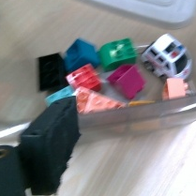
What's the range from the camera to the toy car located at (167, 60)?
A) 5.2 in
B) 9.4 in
B

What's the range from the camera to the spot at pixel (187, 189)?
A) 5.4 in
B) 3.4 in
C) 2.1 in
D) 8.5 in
D

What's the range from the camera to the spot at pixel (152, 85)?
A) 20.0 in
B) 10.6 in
B

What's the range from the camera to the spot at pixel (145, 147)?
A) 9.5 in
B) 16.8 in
A

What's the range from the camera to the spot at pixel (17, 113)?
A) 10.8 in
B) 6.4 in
A

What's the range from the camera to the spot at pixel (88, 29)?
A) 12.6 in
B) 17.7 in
A

